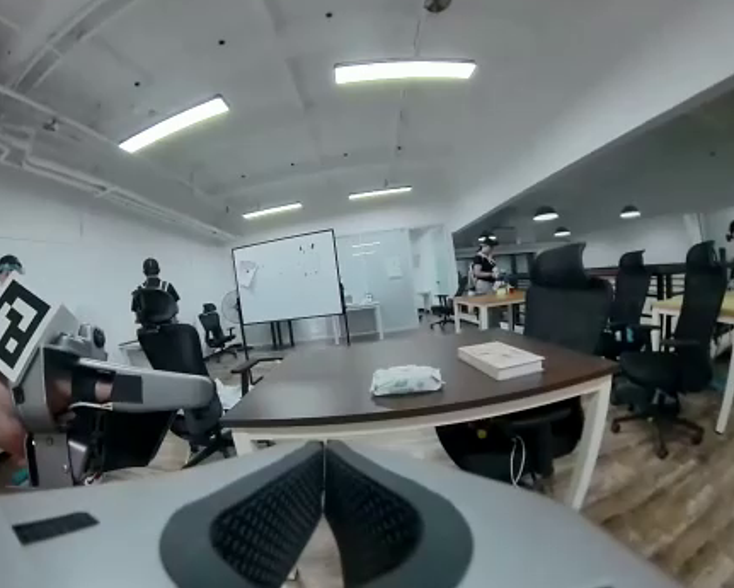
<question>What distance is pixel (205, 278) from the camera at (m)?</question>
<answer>Approximately 4.77 m.</answer>
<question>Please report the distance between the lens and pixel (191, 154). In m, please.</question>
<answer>3.32 m, roughly.</answer>
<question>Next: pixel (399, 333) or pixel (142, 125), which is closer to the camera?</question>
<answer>The nearer one is pixel (142, 125).</answer>
